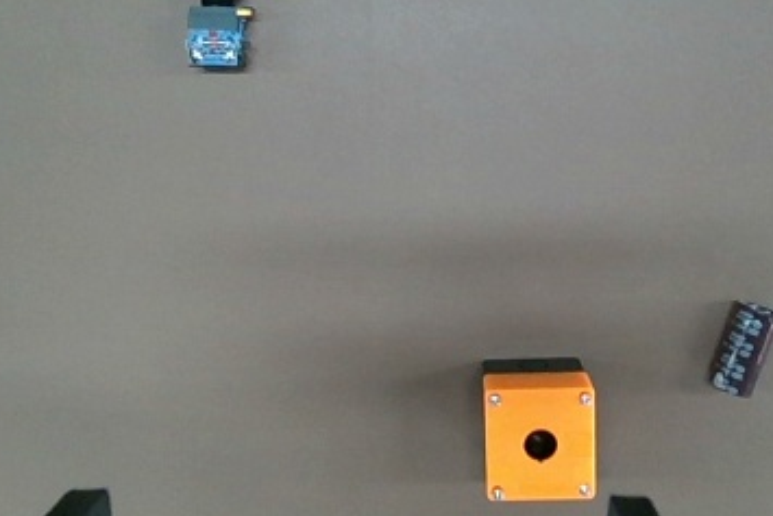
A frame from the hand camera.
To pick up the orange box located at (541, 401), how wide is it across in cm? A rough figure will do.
7 centimetres
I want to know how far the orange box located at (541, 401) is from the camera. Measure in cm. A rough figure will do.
55 centimetres
